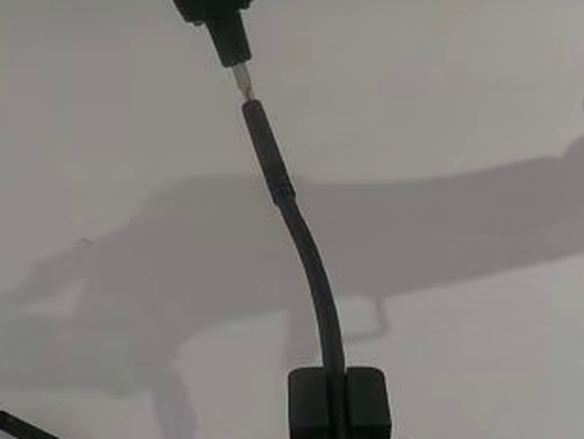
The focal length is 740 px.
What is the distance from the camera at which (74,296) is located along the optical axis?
0.318 metres

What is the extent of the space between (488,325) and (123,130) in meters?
0.237

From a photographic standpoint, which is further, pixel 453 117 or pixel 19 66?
pixel 19 66

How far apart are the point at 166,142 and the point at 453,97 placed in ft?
0.492

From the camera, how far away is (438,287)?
0.288m

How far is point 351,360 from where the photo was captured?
0.878 ft

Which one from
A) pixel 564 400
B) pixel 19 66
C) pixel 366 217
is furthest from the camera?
pixel 19 66

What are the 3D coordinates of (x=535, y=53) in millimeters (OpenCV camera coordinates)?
(132, -89, 410)

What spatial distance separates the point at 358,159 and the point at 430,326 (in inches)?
4.34

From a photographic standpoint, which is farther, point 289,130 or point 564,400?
point 289,130

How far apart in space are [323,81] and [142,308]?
0.178 m

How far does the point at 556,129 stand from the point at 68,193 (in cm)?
24.0

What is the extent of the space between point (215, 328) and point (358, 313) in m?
0.057

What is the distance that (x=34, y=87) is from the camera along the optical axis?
475 mm

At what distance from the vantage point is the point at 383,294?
0.289 m

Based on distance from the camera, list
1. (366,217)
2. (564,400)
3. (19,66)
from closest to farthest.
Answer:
(564,400)
(366,217)
(19,66)

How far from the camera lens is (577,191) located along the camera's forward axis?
31.8 cm

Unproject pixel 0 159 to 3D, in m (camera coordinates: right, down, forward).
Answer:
(-0.159, -0.032, 0.415)

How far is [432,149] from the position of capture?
1.166 feet

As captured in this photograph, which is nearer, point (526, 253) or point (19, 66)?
point (526, 253)

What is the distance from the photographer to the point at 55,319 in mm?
310

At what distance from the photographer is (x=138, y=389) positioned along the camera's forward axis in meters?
0.275

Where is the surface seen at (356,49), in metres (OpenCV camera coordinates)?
(0.038, -0.096, 0.442)
